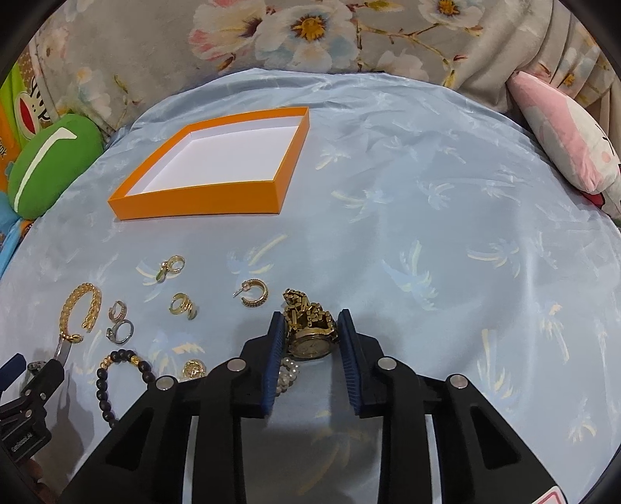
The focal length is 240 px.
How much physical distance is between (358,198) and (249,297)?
0.389 feet

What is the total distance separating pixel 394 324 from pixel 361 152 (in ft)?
0.651

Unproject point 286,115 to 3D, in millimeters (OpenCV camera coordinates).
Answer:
(-38, -211, 303)

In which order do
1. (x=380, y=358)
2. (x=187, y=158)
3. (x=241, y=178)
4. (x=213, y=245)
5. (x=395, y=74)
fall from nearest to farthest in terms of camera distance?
(x=380, y=358), (x=213, y=245), (x=241, y=178), (x=187, y=158), (x=395, y=74)

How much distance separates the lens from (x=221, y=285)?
0.493 feet

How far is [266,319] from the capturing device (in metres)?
0.134

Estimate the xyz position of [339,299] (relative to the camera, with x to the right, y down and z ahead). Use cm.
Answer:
(1.6, 2.2, 13.8)

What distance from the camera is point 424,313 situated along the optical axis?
127mm

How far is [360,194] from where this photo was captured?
197mm

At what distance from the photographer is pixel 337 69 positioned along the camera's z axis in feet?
1.359

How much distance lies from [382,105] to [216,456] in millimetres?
446

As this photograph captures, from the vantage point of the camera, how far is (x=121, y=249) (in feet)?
0.599

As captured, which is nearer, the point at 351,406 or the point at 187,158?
the point at 351,406

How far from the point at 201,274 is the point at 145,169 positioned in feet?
0.689

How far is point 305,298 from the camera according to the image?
0.433 ft

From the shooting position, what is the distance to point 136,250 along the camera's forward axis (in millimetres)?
179

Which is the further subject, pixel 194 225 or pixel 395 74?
pixel 395 74
